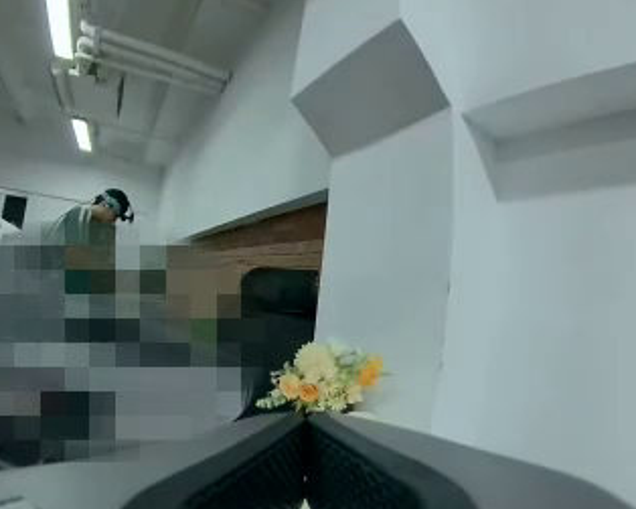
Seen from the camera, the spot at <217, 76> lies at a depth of 2.40 m.
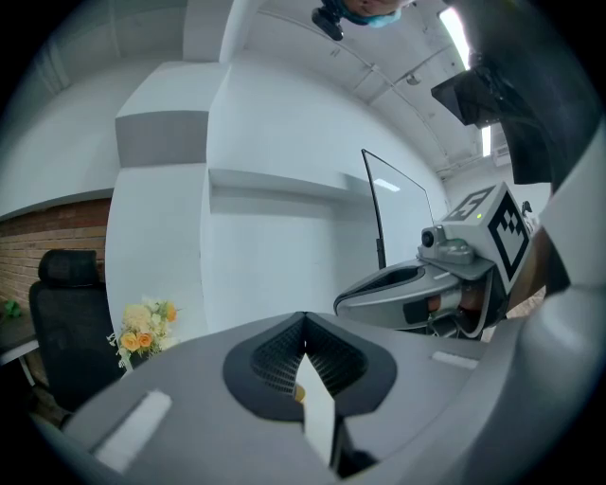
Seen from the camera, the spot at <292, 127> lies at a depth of 0.73 m.
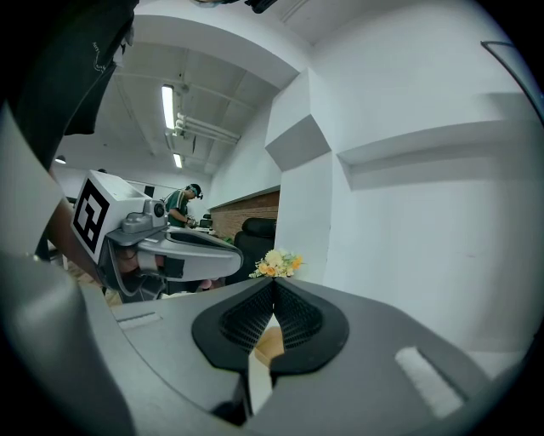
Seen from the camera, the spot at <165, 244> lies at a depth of 0.09 m.
